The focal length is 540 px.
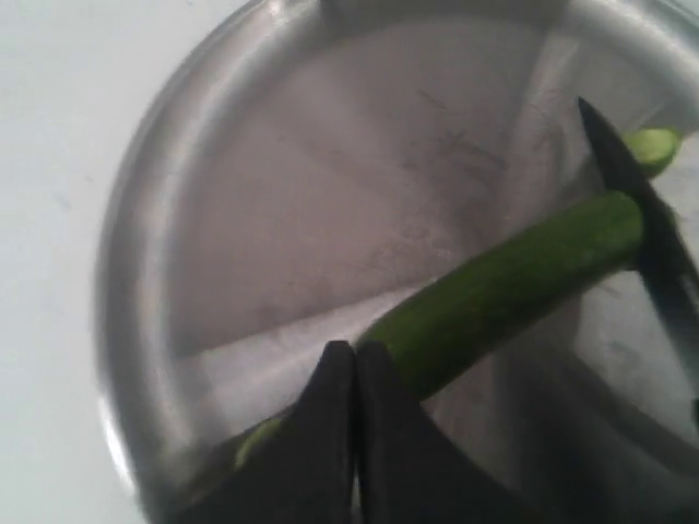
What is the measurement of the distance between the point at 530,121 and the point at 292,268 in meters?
0.11

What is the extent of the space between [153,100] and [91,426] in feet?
0.37

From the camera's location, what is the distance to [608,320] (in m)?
0.19

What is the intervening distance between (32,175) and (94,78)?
0.145ft

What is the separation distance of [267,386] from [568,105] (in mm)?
158

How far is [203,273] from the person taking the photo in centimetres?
18.5

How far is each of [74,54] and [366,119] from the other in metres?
0.12

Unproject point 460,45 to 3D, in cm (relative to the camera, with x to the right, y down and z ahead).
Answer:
(4.5, -7.8, 21.8)

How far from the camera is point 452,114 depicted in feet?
0.69

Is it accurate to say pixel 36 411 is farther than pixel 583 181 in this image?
No

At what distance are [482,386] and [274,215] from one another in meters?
0.09

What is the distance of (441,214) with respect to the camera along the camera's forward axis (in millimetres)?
195

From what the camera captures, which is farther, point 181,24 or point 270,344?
point 181,24

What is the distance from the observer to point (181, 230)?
0.618ft

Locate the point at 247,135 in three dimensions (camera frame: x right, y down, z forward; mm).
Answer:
(-37, -38, 200)

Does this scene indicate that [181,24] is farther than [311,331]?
Yes

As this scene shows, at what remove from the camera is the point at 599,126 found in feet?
0.67

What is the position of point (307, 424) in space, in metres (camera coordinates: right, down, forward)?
(-0.006, 0.028, 0.082)

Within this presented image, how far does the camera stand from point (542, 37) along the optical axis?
221 millimetres

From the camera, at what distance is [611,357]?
185 millimetres

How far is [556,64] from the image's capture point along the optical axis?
22.0 centimetres
